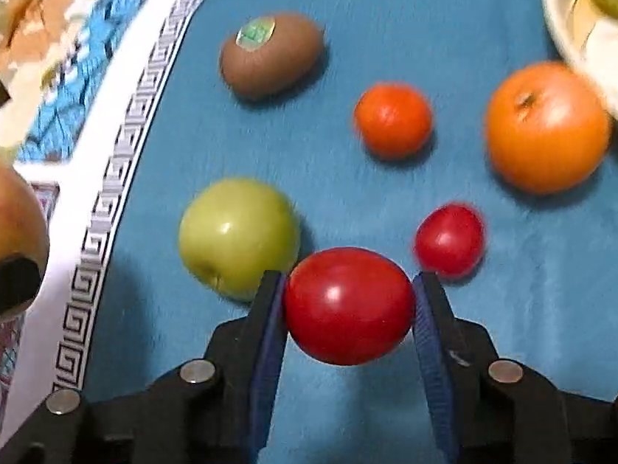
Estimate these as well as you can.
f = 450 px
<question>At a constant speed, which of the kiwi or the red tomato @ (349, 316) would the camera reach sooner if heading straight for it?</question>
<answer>The red tomato.</answer>
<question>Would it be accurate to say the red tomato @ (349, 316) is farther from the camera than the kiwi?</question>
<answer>No.</answer>
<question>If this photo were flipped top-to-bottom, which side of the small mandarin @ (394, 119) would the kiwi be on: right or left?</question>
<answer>Left.</answer>
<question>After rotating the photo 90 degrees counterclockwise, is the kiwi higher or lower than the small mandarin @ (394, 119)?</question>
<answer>Lower.</answer>
